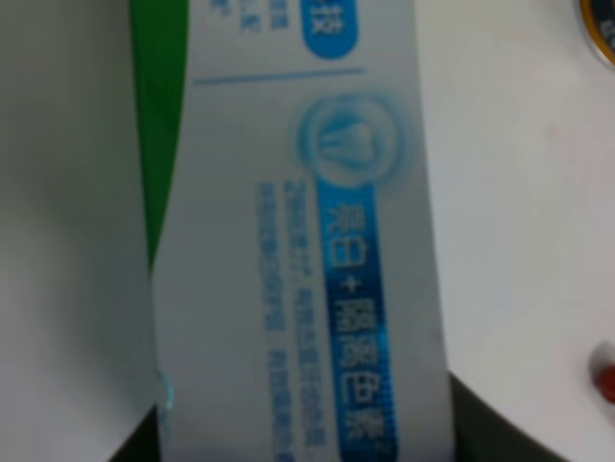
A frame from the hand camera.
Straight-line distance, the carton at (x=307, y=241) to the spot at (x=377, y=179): 0.5 inches.
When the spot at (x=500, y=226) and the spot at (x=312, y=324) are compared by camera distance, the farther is the spot at (x=500, y=226).
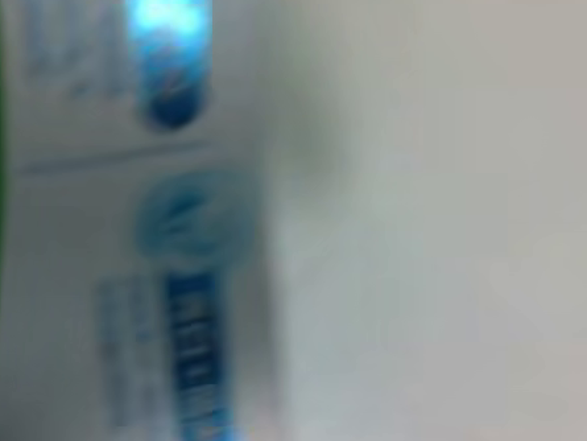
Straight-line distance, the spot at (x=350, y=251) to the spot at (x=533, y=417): 2.3 inches.
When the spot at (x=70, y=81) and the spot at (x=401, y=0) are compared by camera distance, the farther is the spot at (x=401, y=0).
